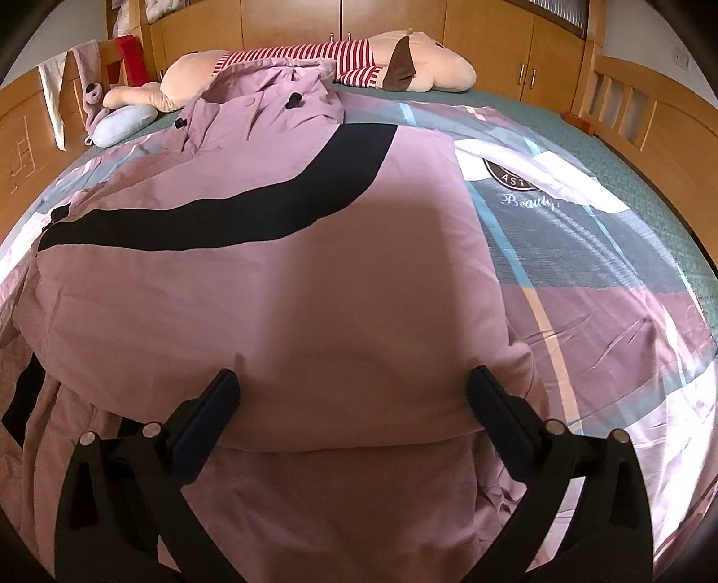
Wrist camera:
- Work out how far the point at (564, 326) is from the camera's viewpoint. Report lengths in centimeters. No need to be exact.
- Depth: 14 centimetres.
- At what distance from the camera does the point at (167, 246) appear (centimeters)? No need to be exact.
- I'd estimate 14 centimetres.
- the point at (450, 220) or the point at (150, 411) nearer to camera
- The point at (150, 411).
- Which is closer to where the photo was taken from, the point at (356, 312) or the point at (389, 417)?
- The point at (389, 417) is closer.
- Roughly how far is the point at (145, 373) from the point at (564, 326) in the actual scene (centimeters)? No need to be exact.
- ~24 centimetres
